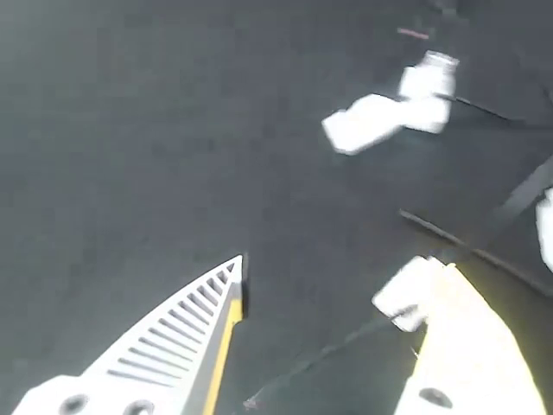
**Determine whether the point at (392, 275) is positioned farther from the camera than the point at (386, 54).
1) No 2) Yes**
1

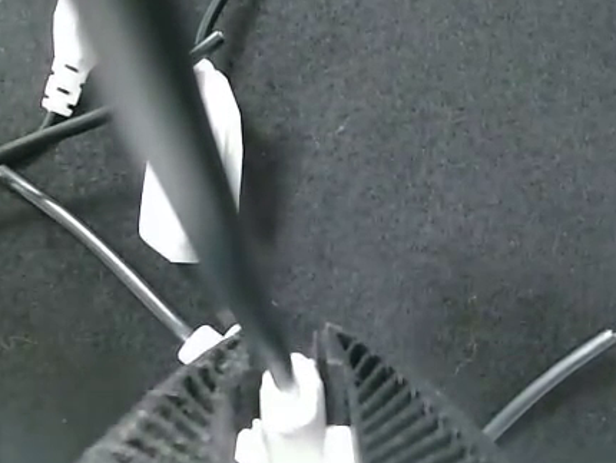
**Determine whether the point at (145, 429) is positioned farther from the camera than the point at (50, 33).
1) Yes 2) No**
2

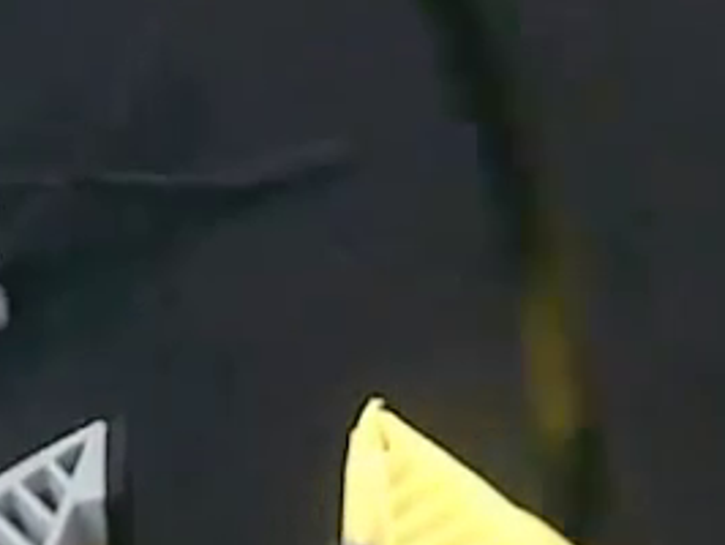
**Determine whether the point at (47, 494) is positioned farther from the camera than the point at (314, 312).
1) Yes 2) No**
2

